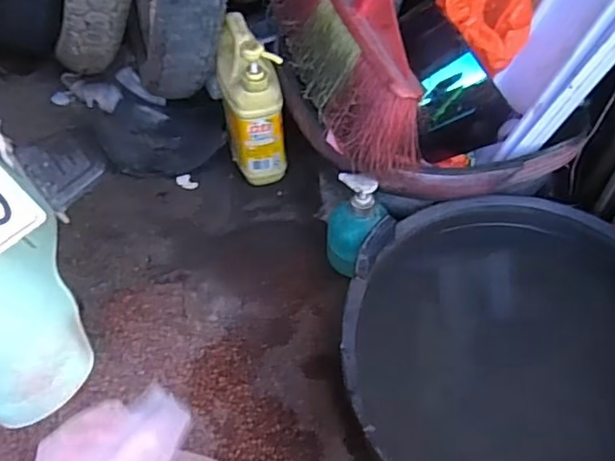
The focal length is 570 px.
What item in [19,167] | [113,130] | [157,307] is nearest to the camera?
[19,167]

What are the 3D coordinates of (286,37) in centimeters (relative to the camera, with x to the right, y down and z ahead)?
(-2.6, -27.1, 82.0)

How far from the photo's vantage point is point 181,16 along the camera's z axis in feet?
2.38

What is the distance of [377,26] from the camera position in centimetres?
68.4

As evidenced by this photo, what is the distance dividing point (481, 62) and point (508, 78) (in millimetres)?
140

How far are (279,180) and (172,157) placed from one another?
18.4cm

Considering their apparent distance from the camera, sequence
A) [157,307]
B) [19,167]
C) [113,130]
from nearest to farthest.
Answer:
[19,167] < [157,307] < [113,130]

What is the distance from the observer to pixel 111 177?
3.008 feet

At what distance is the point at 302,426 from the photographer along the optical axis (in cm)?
68.9

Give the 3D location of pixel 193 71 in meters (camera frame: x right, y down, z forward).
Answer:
(-0.151, -0.217, 0.809)

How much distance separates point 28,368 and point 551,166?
641 mm

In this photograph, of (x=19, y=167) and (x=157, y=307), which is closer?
(x=19, y=167)

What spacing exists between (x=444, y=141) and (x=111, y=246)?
1.602 ft

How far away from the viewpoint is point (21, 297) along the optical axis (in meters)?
0.51

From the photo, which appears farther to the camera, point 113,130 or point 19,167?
point 113,130

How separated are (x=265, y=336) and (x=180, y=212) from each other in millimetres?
251

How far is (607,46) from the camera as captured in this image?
634mm

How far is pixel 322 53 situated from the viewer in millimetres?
731

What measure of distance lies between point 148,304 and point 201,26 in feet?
1.21

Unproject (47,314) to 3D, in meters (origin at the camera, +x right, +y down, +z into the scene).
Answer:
(-0.218, 0.072, 0.510)

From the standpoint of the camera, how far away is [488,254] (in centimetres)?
93.8

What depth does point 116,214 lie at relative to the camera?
88.0cm
